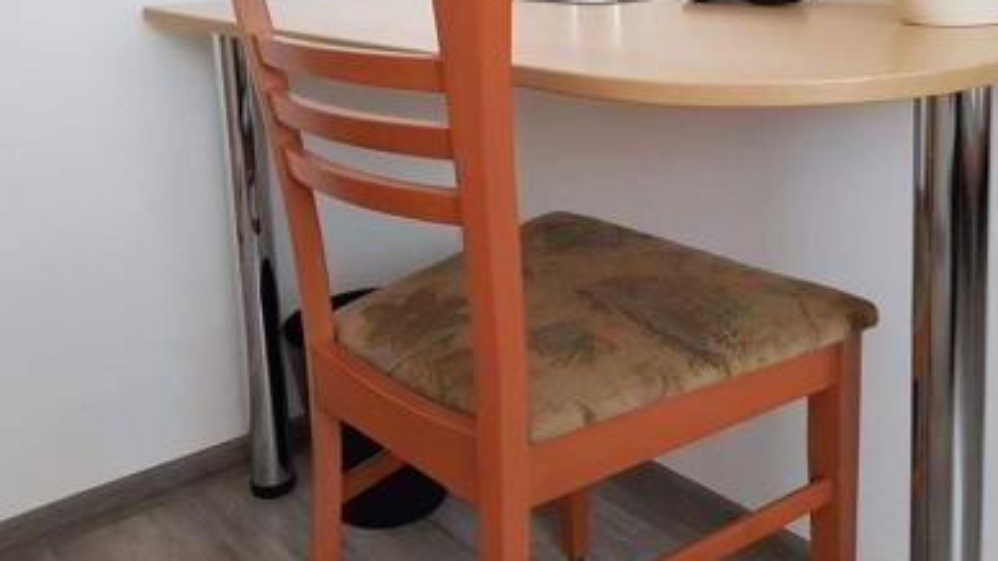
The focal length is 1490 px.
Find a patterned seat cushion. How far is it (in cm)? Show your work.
Pixel: (603, 322)
Endpoints: (340, 333), (875, 312)
Apparent size = sqrt((875 - 340)^2 + (333 - 312)^2) = 535 px
Physical size ≈ 51.9 cm
Distance = focal length * physical size / apparent size = 1490 * 51.9 / 535 = 144.5 cm
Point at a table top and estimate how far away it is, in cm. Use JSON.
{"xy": [708, 45], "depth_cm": 137.5}
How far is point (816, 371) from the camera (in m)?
1.466
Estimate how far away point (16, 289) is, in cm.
193.1
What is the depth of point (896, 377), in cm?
175.6
